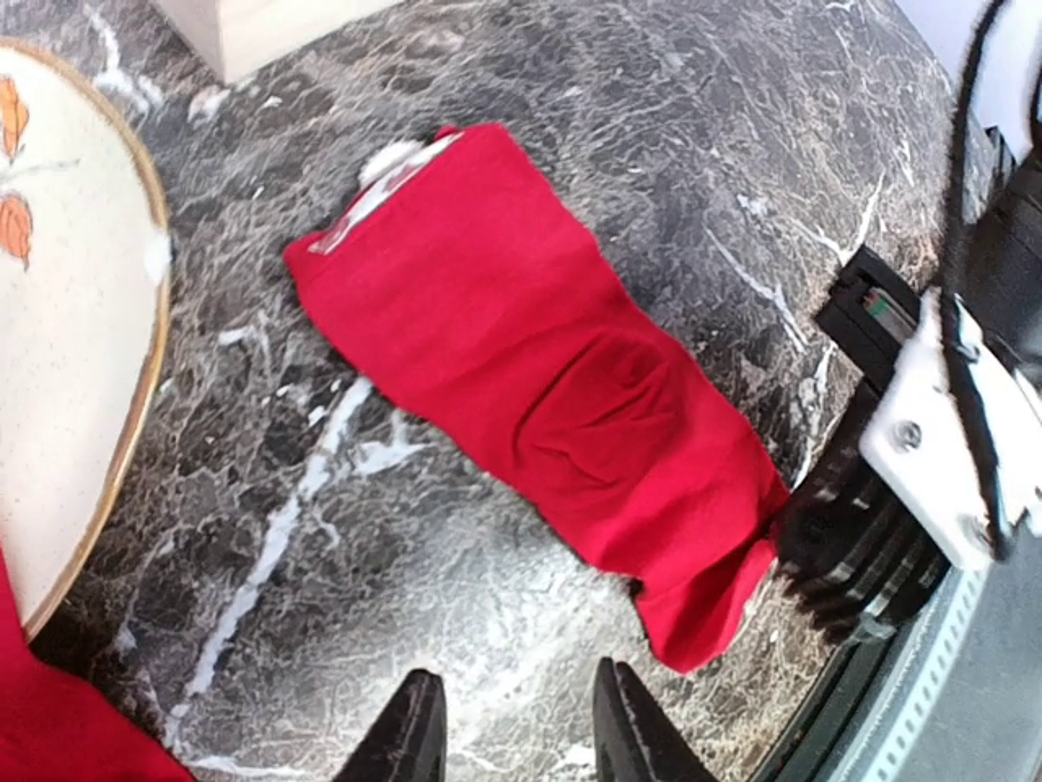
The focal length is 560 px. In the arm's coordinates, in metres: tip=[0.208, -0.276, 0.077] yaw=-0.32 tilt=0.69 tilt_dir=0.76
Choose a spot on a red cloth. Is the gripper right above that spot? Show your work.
Red cloth: pixel (472, 297)
Going straight down, the gripper lands at: (433, 611)
Gap right in the image: about 0.011 m
Gap up in the image: about 0.092 m
Image right, in the arm's axes = (cos(yaw), sin(yaw)) = (cos(-0.32), sin(-0.32)) = (0.949, -0.315)
Image up, in the arm's axes = (-sin(yaw), cos(yaw)) = (0.315, 0.949)
Move = gap right * image right + gap up * image up = 0.011 * (0.949, -0.315) + 0.092 * (0.315, 0.949) = (0.039, 0.084) m
Goal = tip + move = (0.208, -0.276) + (0.039, 0.084) = (0.247, -0.192) m
Distance to move = sqrt(0.039^2 + 0.084^2) = 0.093 m
Lined up (within 0.02 m)? 0.093 >= 0.02, so no
